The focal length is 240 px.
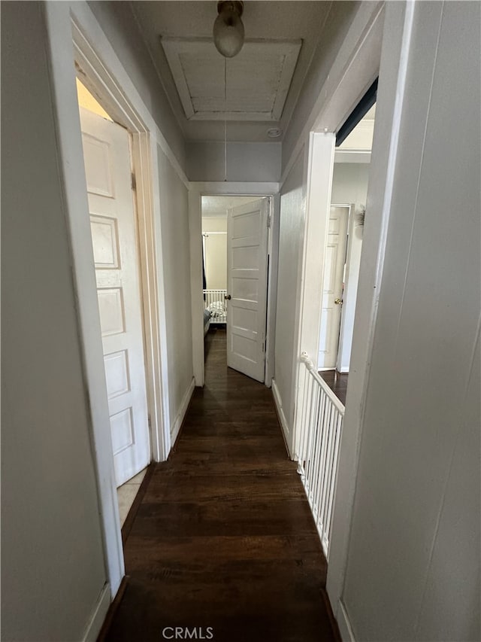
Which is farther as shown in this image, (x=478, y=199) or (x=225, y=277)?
(x=225, y=277)

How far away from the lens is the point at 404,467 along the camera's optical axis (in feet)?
1.96

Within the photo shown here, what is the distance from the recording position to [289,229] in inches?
79.9

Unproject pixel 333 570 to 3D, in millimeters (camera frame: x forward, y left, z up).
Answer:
(1008, -383, -1028)

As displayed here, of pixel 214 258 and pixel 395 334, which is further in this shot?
pixel 214 258

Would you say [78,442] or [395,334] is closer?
[395,334]

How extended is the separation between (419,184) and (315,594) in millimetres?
1606

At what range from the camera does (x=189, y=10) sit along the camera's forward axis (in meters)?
1.16

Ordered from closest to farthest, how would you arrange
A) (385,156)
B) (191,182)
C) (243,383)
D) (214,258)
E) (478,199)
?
(478,199) → (385,156) → (191,182) → (243,383) → (214,258)

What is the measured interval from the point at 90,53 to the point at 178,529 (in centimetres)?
215

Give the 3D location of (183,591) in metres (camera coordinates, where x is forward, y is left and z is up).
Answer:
(1.08, 0.25, -1.19)

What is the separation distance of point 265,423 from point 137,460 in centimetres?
111

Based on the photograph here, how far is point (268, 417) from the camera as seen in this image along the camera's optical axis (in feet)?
7.77

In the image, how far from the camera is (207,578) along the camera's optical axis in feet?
3.69

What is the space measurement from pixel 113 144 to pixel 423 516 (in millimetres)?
1892

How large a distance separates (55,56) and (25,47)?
97mm

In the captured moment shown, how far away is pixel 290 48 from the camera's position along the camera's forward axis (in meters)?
1.36

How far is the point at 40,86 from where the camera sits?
643mm

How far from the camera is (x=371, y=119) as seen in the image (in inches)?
84.1

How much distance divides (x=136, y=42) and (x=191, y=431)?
2.54 m

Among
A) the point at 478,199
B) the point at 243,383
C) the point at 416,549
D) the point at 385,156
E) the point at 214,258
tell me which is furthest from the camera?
the point at 214,258

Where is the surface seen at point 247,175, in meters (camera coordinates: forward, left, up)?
(2.57, -0.08, 1.53)

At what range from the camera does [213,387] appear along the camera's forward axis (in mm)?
2973
